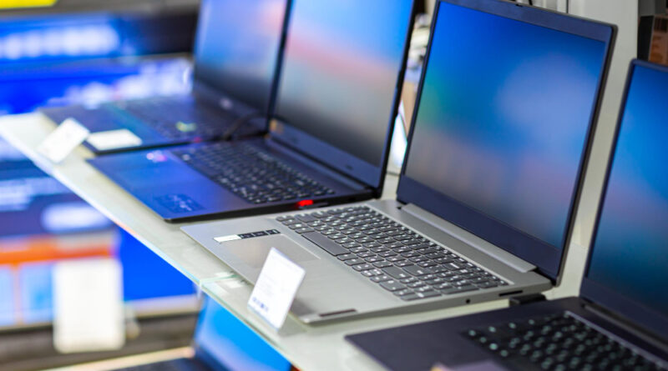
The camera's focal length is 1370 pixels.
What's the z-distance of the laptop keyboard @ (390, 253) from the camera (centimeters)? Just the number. 129.4
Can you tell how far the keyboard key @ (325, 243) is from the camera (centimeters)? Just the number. 131.7
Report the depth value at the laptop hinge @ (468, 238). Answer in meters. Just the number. 1.322
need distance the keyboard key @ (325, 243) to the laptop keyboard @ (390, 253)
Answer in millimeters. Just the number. 66
